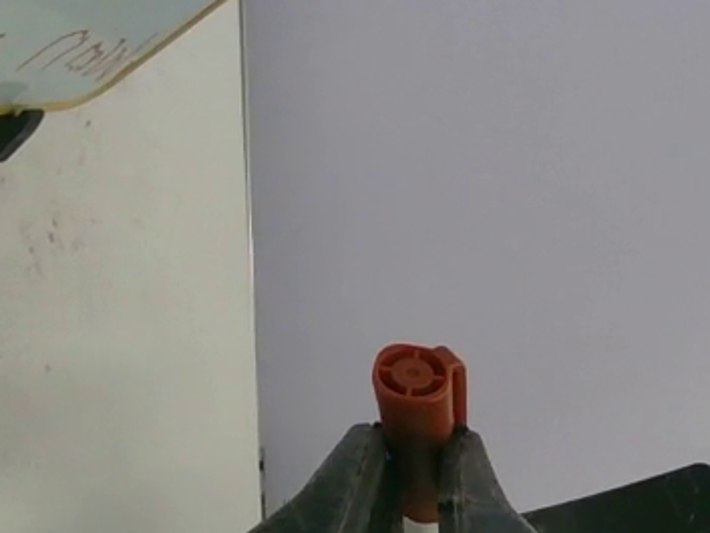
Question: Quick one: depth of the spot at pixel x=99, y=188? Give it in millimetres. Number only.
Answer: 507

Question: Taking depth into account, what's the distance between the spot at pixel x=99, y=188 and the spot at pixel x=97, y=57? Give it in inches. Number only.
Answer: 4.7

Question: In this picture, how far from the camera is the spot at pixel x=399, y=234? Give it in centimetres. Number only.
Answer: 75.5

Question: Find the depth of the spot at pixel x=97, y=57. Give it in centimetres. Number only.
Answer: 40.1

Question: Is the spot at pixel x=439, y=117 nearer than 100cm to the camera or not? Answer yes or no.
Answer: Yes.

